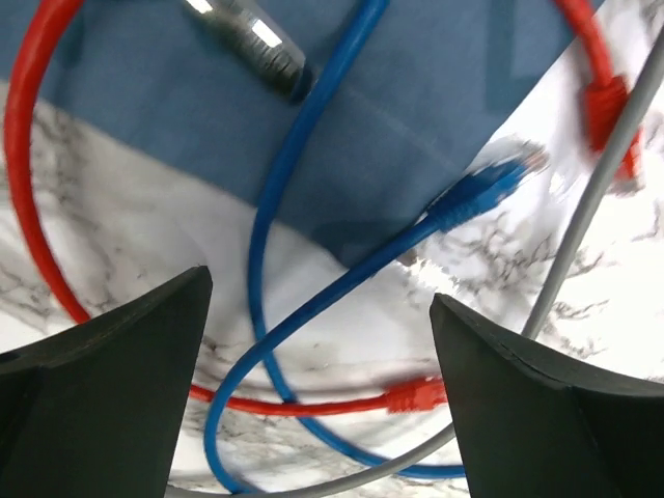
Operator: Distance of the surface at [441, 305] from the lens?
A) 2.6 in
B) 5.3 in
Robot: B)
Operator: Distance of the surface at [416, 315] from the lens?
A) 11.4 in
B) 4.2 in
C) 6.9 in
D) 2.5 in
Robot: C)
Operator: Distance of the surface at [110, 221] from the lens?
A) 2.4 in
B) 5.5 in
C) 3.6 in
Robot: B)
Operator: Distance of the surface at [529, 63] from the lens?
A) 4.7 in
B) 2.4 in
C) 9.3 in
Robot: A)
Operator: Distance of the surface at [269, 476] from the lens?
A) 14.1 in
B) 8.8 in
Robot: B)
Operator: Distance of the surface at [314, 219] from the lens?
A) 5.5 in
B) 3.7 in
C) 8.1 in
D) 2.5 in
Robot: A)
